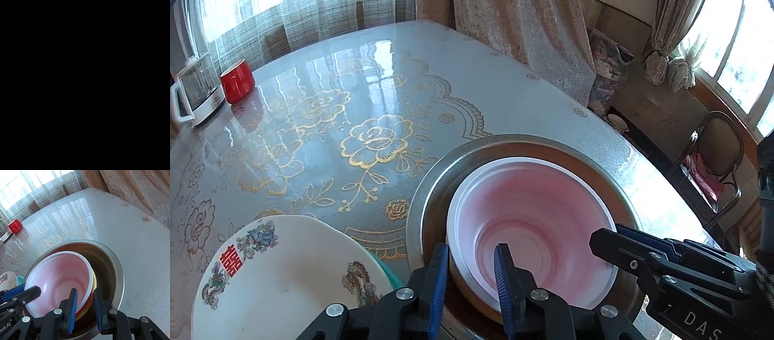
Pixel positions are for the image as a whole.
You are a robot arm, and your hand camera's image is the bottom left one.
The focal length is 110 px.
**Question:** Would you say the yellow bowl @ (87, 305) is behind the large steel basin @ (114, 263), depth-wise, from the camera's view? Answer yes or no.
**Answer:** no

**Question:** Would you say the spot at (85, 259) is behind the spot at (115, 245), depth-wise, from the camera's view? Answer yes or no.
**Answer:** no

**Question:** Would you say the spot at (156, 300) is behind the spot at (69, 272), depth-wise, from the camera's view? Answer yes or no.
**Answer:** no

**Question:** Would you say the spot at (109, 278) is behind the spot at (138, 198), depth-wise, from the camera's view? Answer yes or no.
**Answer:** no

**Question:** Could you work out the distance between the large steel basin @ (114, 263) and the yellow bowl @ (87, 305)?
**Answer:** 6.3 cm

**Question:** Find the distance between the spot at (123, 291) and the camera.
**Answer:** 10.4 cm

